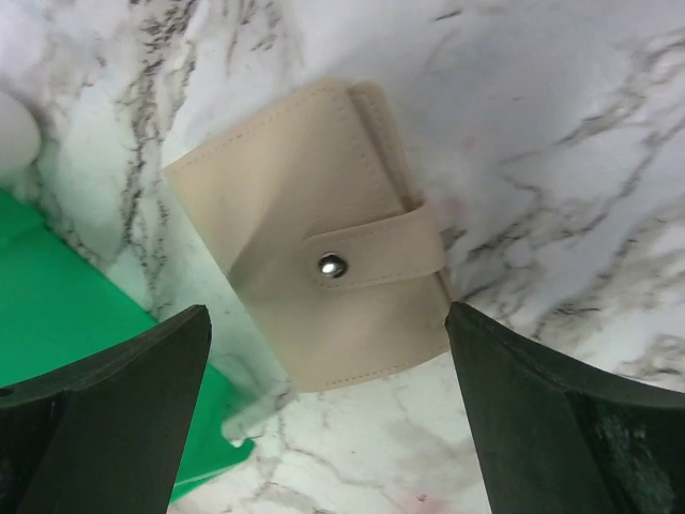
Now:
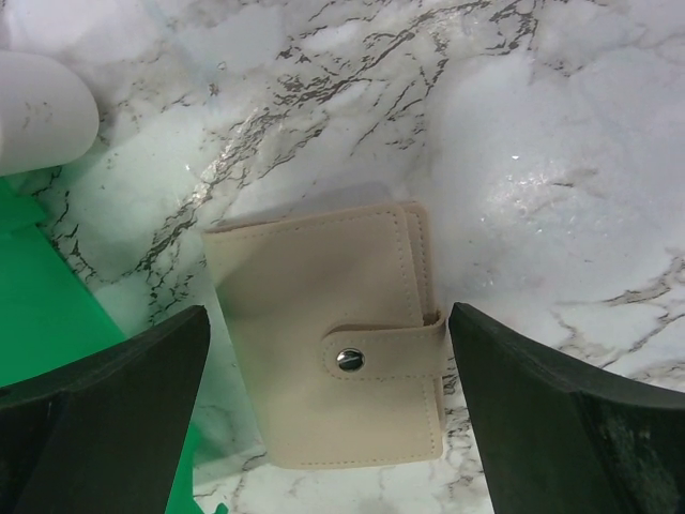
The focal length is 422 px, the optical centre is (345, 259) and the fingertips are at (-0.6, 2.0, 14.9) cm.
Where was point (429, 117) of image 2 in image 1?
[278, 2]
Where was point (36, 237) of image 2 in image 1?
[47, 239]
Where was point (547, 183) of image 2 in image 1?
[428, 22]
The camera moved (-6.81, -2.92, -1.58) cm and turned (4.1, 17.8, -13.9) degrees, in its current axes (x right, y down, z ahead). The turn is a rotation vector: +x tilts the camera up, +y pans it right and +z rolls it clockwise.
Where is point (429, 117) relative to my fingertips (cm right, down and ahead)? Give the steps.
Same point in image 1: (278, 2)
Lens distortion: small
With the camera's turn undone = (278, 2) rotated by (-4.1, -17.8, 13.9) degrees = (205, -1)
Shift in x = 205 - 429 = -224 px
Pixels from centre = 205 - 345 = -140 px
Depth = (focal length × move right - pixels from centre × move ahead) / shift = (422 × (-6.81) - (-140) × (-1.58)) / (-224) = (-2873.82 - 221.2) / (-224) = -3095.02 / (-224) = 13.8 cm
Right of the camera = (x - centre x) × depth / focal length = (429 - 345) × 13.8 / 422 = 2.7 cm
Down from the camera = (y - centre y) × depth / focal length = (117 - 259) × 13.8 / 422 = -4.6 cm
From the fingertips = (right, down, depth) - fingertips = (2.7, -4.6, 13.8) - (-0.6, 2.0, 14.9) = (3.3, -6.6, -1.1) cm
Would closing now pinch that exact spot? no
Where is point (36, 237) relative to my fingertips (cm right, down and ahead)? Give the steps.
Same point in image 1: (47, 239)
Lens distortion: small
With the camera's turn undone = (47, 239) rotated by (-4.1, -17.8, 13.9) degrees = (-193, 153)
Shift in x = -193 - 36 = -229 px
Pixels from centre = -193 - 345 = -538 px
Depth = (focal length × move right - pixels from centre × move ahead) / shift = (422 × (-6.81) - (-538) × (-1.58)) / (-229) = (-2873.82 - 850.04) / (-229) = -3723.86 / (-229) = 16.3 cm
Right of the camera = (x - centre x) × depth / focal length = (36 - 345) × 16.3 / 422 = -11.9 cm
Down from the camera = (y - centre y) × depth / focal length = (237 - 259) × 16.3 / 422 = -0.8 cm
From the fingertips = (right, down, depth) - fingertips = (-11.9, -0.8, 16.3) - (-0.6, 2.0, 14.9) = (-11.3, -2.8, 1.4) cm
Would closing now pinch that exact spot? no
